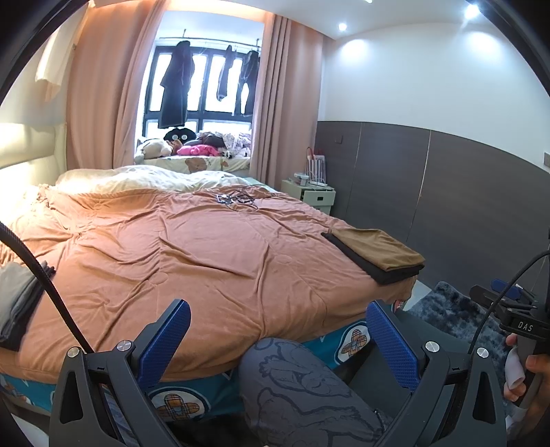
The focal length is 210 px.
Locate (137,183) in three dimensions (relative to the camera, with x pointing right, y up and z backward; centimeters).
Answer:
(-83.5, 31.9, -104.9)

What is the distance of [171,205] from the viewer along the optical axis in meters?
1.023

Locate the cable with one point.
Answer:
(41, 275)

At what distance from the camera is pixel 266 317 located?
0.406 m

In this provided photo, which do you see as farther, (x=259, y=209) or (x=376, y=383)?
(x=259, y=209)

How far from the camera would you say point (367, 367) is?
51.6 cm

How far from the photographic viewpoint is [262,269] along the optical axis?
0.569 metres

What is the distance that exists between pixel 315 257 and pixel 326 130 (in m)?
1.876

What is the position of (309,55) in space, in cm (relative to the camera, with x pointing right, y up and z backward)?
(36.6, 202.9, -171.2)

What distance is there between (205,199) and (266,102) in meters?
1.239

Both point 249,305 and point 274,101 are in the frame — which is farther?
point 274,101

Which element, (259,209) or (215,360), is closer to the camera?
(215,360)

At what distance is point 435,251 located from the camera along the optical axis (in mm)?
1250

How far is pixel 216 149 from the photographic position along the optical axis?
76.69 inches

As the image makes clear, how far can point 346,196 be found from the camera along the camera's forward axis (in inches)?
77.34

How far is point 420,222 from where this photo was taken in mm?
1345

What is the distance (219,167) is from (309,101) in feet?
3.992

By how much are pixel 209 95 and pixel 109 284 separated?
2650 millimetres
